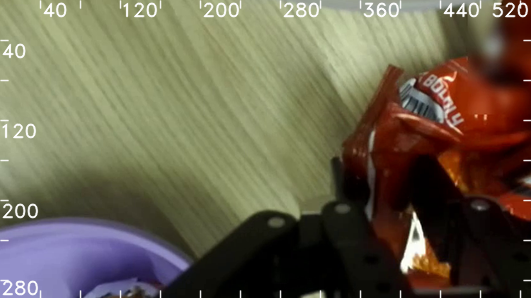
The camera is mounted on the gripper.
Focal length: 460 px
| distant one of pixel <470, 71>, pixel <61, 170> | pixel <61, 170> |
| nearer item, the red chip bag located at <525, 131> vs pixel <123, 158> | the red chip bag located at <525, 131> |
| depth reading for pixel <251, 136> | 19.4 centimeters |
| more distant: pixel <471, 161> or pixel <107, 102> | pixel <107, 102> |
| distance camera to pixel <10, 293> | 19.3 centimeters |
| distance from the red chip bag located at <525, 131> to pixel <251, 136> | 10.2 centimeters |
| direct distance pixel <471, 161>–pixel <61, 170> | 15.3 centimeters |
